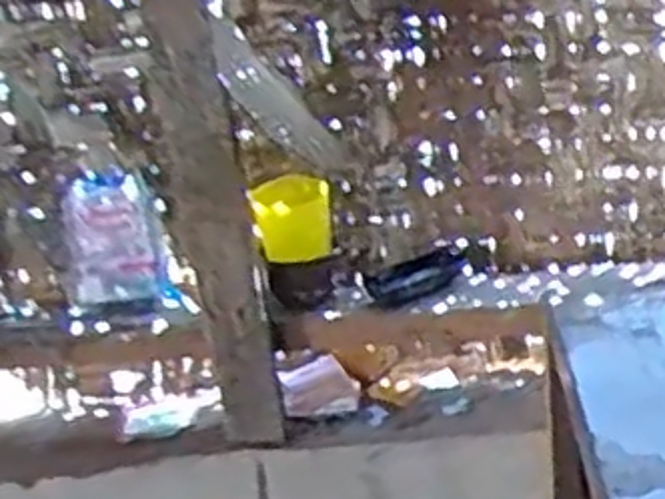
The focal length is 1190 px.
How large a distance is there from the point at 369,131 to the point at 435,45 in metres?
0.11

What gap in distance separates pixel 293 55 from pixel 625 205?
1.275 ft

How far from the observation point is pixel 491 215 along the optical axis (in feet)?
4.24

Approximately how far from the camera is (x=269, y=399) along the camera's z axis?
3.951ft

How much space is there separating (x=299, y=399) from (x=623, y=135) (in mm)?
456

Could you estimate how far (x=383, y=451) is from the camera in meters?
1.22

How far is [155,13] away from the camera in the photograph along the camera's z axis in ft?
3.60

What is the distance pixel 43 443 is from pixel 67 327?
0.435ft

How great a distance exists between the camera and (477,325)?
1205mm

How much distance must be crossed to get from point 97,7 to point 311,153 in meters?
0.26

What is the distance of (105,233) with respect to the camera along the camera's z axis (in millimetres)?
1294

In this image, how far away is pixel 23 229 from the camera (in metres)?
1.29

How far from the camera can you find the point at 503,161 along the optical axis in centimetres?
127.1

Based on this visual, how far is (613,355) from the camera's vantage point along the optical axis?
916 mm

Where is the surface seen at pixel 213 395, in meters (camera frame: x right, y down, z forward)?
(-0.129, 0.163, 1.349)

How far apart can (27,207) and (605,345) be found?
644 millimetres

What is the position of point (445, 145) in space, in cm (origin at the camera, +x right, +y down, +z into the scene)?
(12.0, -11.0, 126.3)

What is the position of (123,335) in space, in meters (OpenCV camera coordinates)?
(-0.208, 0.089, 1.256)
